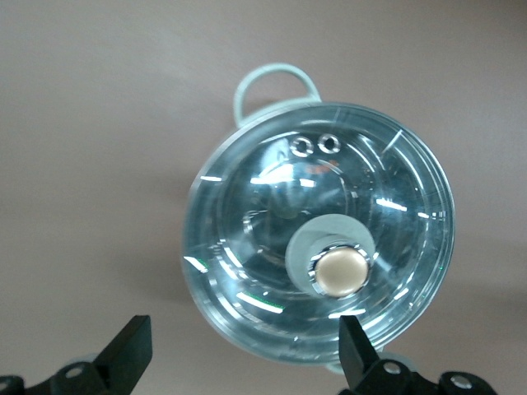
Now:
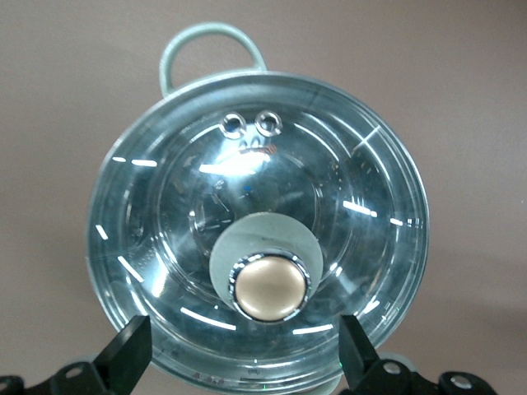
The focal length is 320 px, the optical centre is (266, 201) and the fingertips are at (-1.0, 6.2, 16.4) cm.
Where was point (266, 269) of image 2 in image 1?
[338, 257]
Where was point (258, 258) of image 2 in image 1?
[331, 249]
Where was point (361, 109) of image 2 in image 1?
[397, 125]
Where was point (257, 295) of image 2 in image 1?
[332, 278]
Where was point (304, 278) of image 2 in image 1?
[366, 262]
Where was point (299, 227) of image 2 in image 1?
[356, 224]
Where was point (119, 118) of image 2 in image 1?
[178, 137]
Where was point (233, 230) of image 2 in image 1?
[305, 229]
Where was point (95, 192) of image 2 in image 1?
[191, 204]
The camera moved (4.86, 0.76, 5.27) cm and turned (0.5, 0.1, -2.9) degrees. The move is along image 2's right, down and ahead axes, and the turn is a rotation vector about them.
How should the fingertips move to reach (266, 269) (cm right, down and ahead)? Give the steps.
Same point in image 1: (338, 257)
Lens distortion: small
Without the rotation = (338, 257) rotated by (-0.5, -0.1, 2.9) degrees = (335, 263)
Shift in x = 335 − 266 = 69 px
Pixels from centre = 335 − 266 = 69 px
Depth = (focal length × move right − pixels from centre × move ahead) ÷ shift = (320 × 4.86 − 69 × 5.27) ÷ 69 = (1555.2 − 363.63) ÷ 69 = 1191.57 ÷ 69 = 17.3 cm
Right of the camera = (x − centre x) × depth ÷ focal length = (266 − 266) × 17.3 ÷ 320 = 0.0 cm
Down from the camera = (y − centre y) × depth ÷ focal length = (269 − 201) × 17.3 ÷ 320 = 3.7 cm
Offset = (right, down, depth) − fingertips = (0.0, 3.7, 17.3) − (-1.0, 6.2, 16.4) = (1.0, -2.5, 0.9) cm
Between the fingers? no
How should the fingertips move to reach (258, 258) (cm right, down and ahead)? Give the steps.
Same point in image 1: (331, 249)
Lens distortion: small
Without the rotation = (331, 249) rotated by (-0.5, -0.1, 2.9) degrees = (328, 255)
Shift in x = 328 − 258 = 70 px
Pixels from centre = 328 − 266 = 62 px
Depth = (focal length × move right − pixels from centre × move ahead) ÷ shift = (320 × 4.86 − 62 × 5.27) ÷ 70 = (1555.2 − 326.74) ÷ 70 = 1228.46 ÷ 70 = 17.5 cm
Right of the camera = (x − centre x) × depth ÷ focal length = (258 − 266) × 17.5 ÷ 320 = -0.4 cm
Down from the camera = (y − centre y) × depth ÷ focal length = (258 − 201) × 17.5 ÷ 320 = 3.1 cm
Offset = (right, down, depth) − fingertips = (-0.4, 3.1, 17.5) − (-1.0, 6.2, 16.4) = (0.6, -3.1, 1.1) cm
Between the fingers? no
